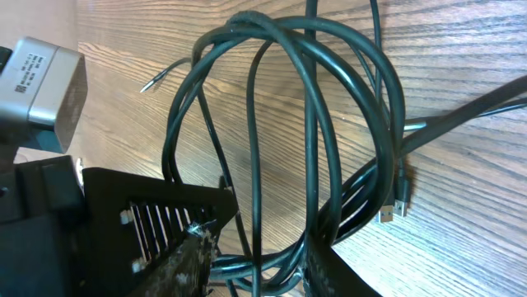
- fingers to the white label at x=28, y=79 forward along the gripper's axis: 41 mm.
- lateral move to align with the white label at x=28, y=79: Left: 99 mm.
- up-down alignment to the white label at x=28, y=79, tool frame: Up: 50 mm.
